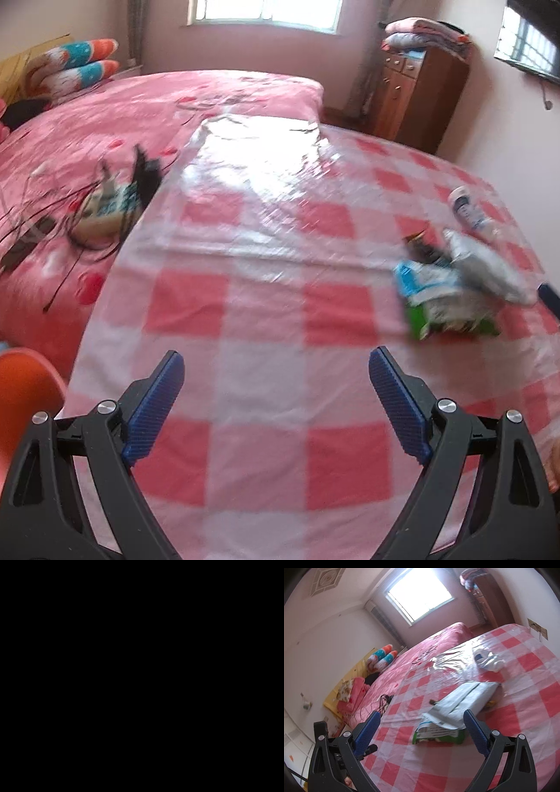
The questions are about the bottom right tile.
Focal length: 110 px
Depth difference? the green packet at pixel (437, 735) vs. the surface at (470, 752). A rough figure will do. 4 centimeters
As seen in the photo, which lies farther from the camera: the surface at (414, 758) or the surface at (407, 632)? the surface at (407, 632)
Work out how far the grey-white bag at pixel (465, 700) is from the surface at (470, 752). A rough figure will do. 8 centimeters
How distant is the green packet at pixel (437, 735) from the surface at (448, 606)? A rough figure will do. 265 centimeters
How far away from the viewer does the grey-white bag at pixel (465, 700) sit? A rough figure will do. 16 centimeters
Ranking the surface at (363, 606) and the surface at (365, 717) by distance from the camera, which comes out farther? the surface at (363, 606)
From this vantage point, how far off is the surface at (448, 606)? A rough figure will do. 198 centimeters
